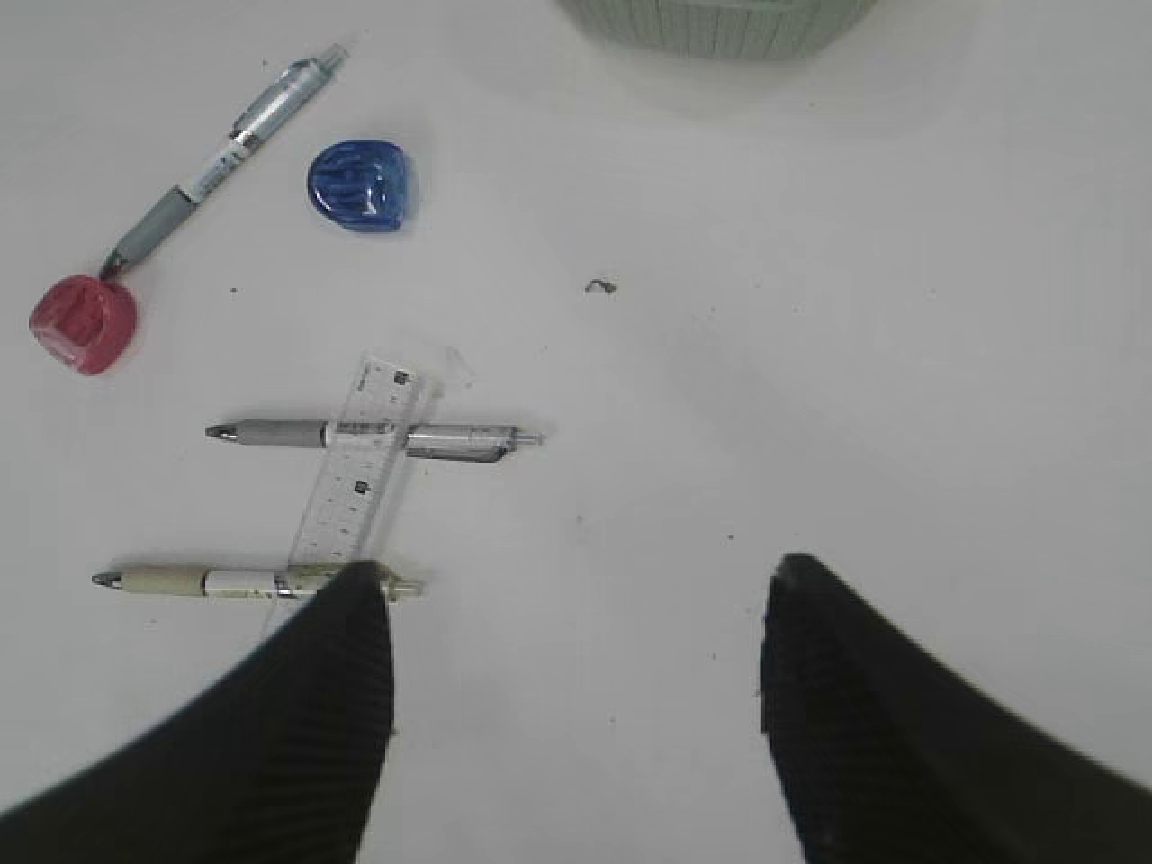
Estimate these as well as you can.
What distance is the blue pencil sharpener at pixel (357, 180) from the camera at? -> 38.0 cm
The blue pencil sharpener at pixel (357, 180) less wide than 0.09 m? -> yes
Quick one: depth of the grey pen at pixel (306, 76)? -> 39.4 cm
